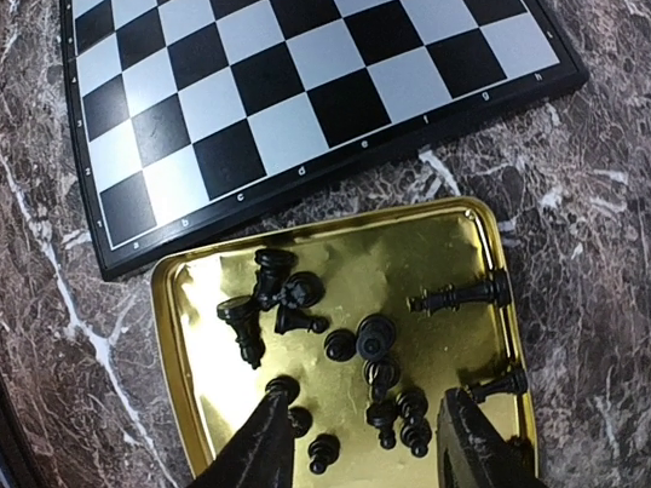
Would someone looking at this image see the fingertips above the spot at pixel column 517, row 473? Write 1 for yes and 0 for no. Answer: 1.
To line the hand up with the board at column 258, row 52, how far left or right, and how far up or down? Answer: Move the gripper 0.055 m to the left and 0.069 m up.
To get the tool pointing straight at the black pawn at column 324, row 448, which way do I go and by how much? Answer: The move is 0.020 m to the left and 0.102 m down.
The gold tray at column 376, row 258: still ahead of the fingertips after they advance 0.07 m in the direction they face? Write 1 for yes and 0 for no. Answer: 1
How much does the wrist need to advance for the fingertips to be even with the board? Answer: About 0.149 m along the axis.
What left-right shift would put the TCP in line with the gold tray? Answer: About 0.005 m to the right, I think.
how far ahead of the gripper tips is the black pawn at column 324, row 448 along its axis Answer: Around 0.047 m forward.
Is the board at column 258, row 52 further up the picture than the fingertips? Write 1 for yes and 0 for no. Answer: 1.
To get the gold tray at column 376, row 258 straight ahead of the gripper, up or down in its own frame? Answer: For pointing at the gold tray at column 376, row 258, the required vertical shift in the gripper's frame is down.
